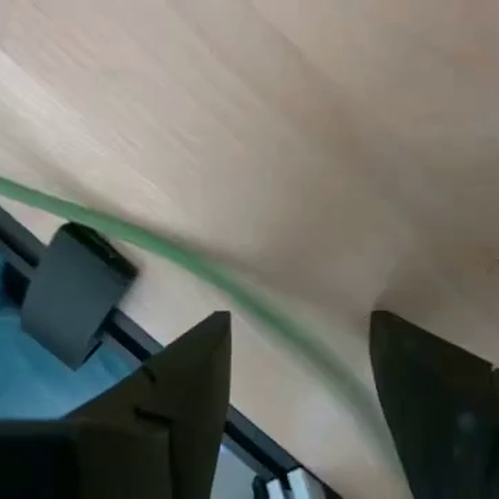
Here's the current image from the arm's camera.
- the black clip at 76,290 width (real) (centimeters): 2.5
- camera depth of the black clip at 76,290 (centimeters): 12.8
